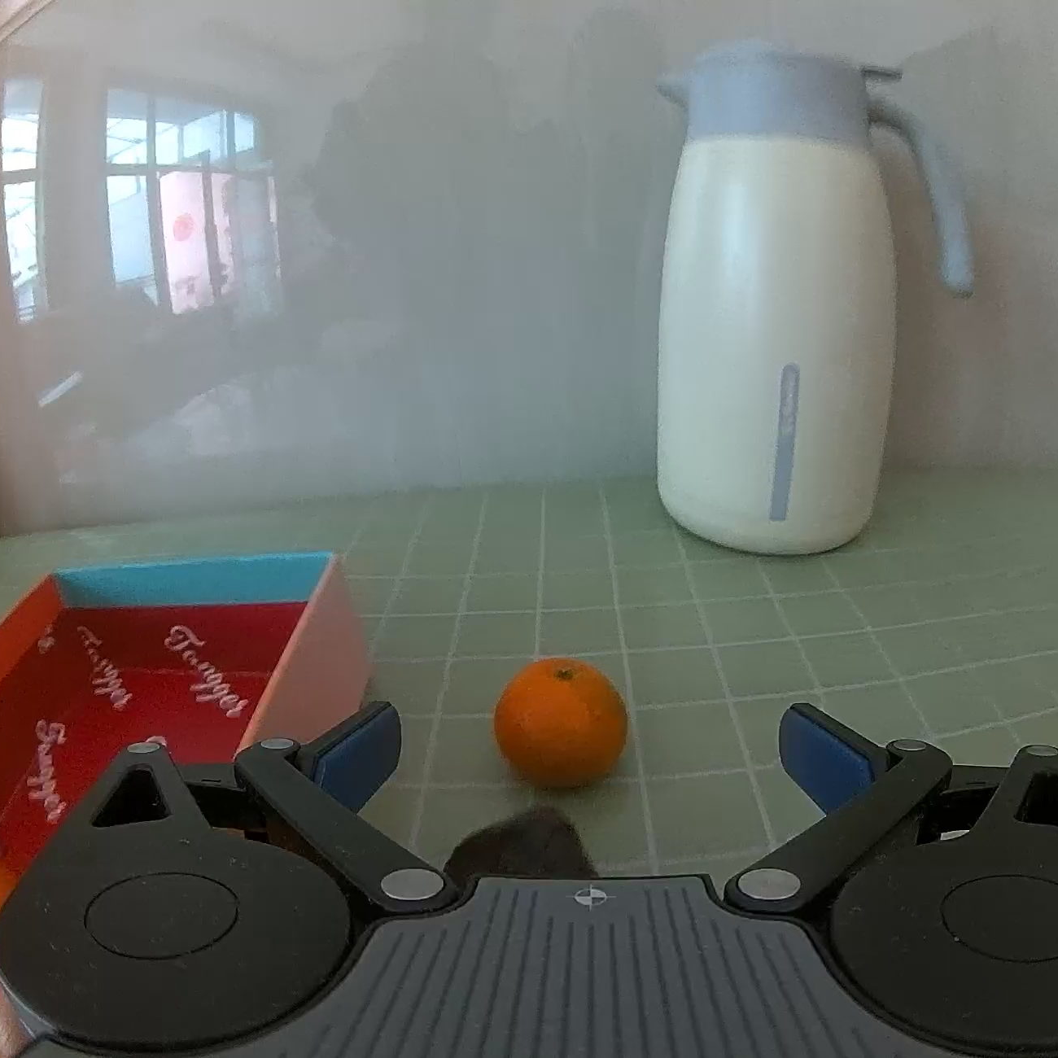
> Can you estimate how wide the mandarin seen at (561, 723) actually is?
Around 4.2 centimeters, I'd say.
> Camera-wise, the red box seen at (144, 675) or the mandarin seen at (561, 723), which is closer?
Going with the mandarin.
> Camera distance of the cream carafe seen at (779, 325)?
That's 25.3 centimeters.
